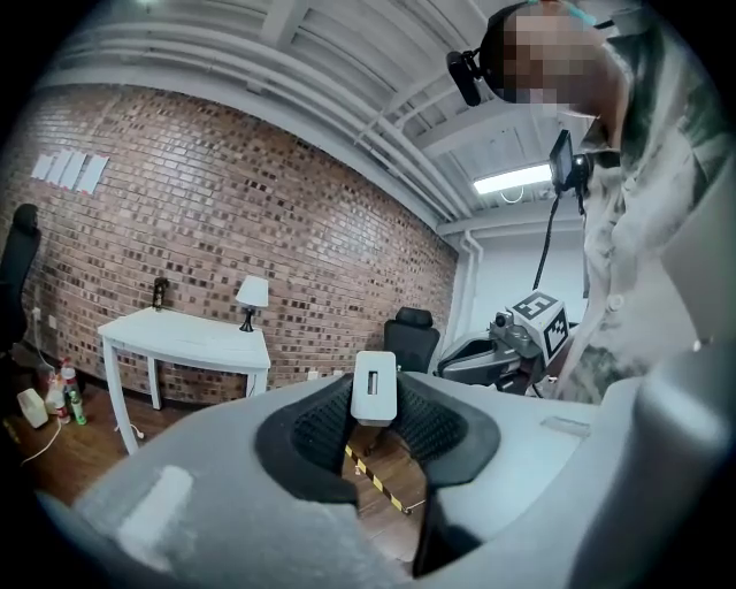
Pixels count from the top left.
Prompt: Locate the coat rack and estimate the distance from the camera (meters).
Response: I don't see any coat rack in this image.

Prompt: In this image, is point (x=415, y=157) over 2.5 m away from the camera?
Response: No.

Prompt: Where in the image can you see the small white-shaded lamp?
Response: (x=251, y=296)

